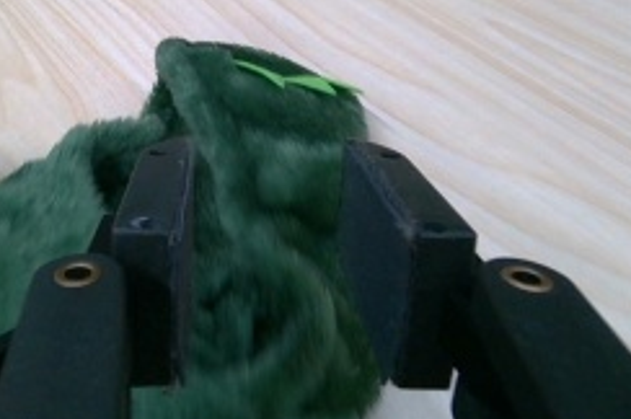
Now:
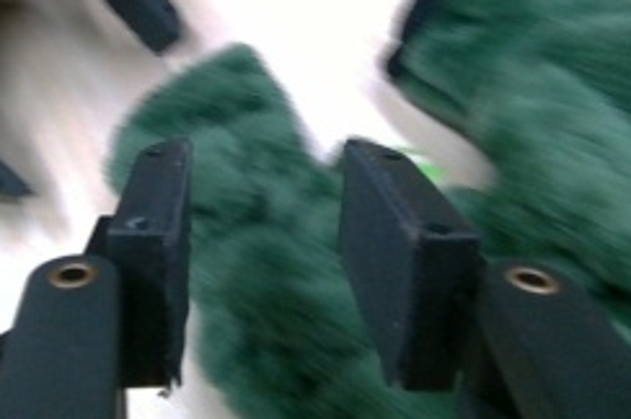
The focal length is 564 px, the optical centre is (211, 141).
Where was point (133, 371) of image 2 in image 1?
on the gripper
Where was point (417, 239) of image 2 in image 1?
on the gripper
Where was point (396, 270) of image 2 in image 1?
on the gripper
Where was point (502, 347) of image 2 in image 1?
on the gripper
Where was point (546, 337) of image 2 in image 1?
on the gripper
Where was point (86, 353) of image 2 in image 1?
on the gripper
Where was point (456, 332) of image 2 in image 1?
on the gripper
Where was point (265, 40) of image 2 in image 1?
out of view
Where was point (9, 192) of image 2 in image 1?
out of view
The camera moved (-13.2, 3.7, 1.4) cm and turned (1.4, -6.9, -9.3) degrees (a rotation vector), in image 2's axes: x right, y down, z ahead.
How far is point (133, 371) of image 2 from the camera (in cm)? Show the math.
In image 1: it moves with the camera, so can't triangulate
Depth by eye ≈ 7.5 cm
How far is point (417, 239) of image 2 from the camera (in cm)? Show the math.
In image 1: it moves with the camera, so can't triangulate
Depth by eye ≈ 7.0 cm
